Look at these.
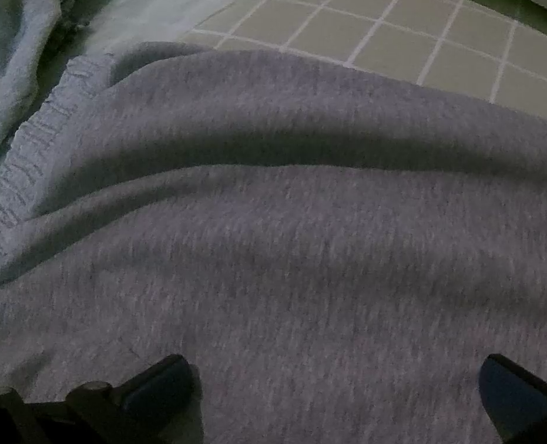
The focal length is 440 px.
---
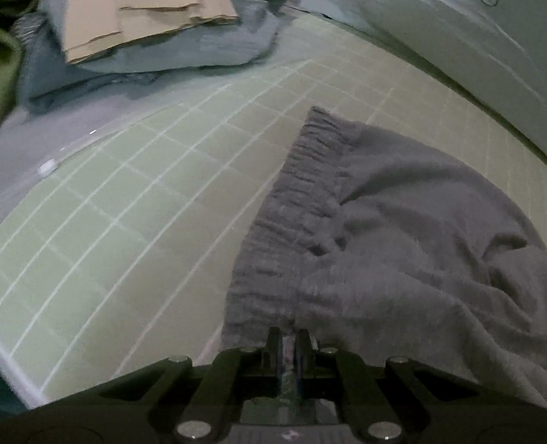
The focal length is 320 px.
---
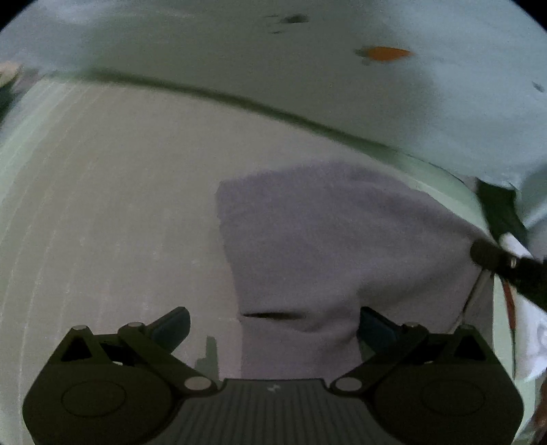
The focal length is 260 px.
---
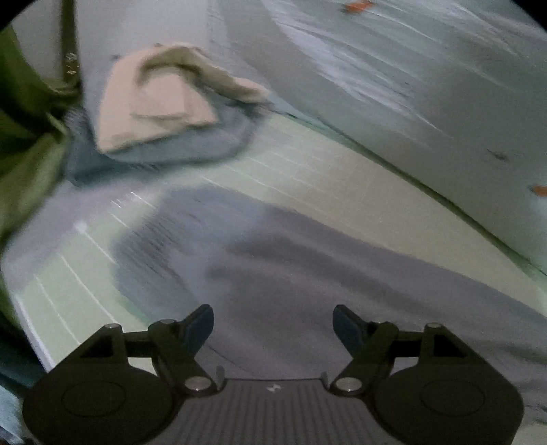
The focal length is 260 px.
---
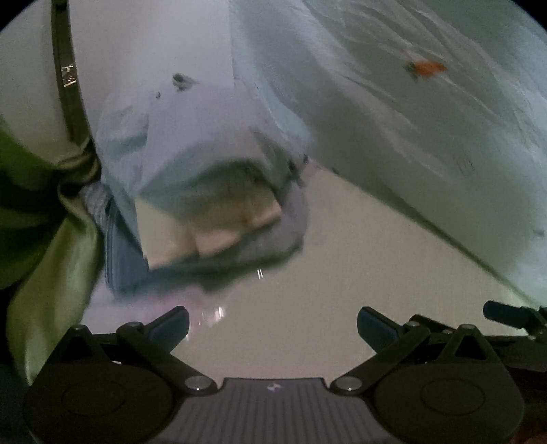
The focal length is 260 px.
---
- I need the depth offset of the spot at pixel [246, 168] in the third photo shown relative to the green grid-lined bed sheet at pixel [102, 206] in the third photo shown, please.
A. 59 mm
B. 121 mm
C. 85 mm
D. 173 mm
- C
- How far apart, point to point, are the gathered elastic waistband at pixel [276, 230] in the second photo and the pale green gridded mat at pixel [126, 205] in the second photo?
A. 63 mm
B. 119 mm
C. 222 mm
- B
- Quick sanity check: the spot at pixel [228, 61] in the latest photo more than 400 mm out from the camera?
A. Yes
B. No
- A
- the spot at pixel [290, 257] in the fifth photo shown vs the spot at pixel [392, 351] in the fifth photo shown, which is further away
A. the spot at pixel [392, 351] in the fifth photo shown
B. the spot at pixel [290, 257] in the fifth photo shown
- B
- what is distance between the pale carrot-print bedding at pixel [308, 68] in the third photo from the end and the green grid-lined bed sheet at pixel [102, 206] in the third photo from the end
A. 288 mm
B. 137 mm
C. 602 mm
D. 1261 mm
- A
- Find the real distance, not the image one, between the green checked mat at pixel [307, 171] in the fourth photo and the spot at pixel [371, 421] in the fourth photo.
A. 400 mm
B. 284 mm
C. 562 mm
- A
